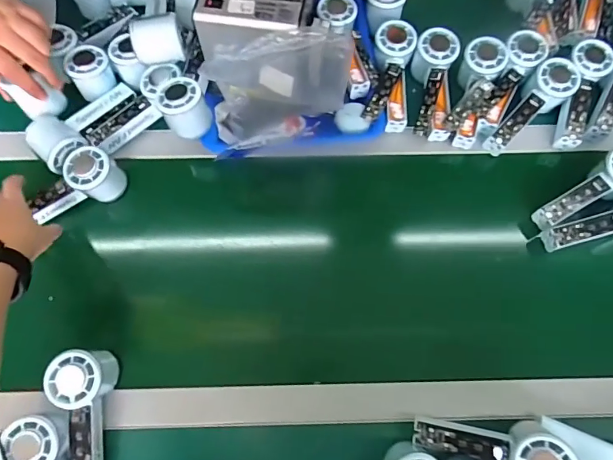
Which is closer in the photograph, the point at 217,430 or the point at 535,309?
the point at 217,430

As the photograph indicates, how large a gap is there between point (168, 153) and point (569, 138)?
0.554 metres

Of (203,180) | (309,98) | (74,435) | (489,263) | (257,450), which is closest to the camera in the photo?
(74,435)

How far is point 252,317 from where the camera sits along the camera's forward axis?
2.749 ft

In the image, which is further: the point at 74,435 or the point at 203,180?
the point at 203,180

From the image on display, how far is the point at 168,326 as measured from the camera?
2.434 ft

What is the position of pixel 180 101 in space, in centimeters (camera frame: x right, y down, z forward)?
(-15.3, -15.7, 52.5)

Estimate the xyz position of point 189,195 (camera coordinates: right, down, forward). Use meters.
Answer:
(-0.198, -0.059, 0.729)

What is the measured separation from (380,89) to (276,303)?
1.634ft

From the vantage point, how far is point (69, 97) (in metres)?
0.590

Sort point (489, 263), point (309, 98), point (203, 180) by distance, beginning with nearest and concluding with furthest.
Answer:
point (309, 98) → point (203, 180) → point (489, 263)

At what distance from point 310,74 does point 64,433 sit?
1.707ft

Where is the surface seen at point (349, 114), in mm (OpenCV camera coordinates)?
(59, -159, 590)

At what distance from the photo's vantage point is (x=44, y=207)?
1.773 feet

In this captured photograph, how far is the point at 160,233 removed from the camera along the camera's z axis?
2.419 feet

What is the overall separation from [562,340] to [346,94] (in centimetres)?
50.4

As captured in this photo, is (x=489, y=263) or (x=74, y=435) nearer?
(x=74, y=435)

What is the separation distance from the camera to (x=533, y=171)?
0.663 metres

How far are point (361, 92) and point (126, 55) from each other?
0.323 meters

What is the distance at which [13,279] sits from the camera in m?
0.398

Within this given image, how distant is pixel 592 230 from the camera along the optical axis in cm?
53.3

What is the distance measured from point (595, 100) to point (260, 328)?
66.9cm

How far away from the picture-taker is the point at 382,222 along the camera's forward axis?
994mm
